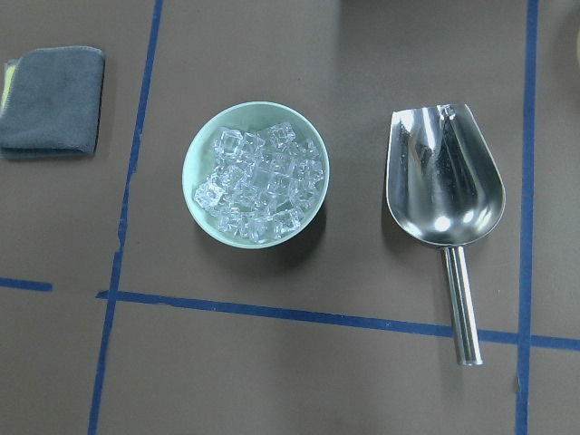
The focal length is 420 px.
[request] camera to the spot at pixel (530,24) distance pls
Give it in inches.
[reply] 16 inches
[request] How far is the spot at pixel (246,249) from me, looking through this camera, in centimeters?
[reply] 42 centimeters
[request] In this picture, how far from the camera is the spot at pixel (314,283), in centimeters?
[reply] 41 centimeters
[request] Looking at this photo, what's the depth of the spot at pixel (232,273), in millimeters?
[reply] 423 millimeters
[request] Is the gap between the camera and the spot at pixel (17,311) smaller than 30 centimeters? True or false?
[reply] False
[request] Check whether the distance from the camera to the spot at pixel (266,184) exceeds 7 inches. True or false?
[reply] True
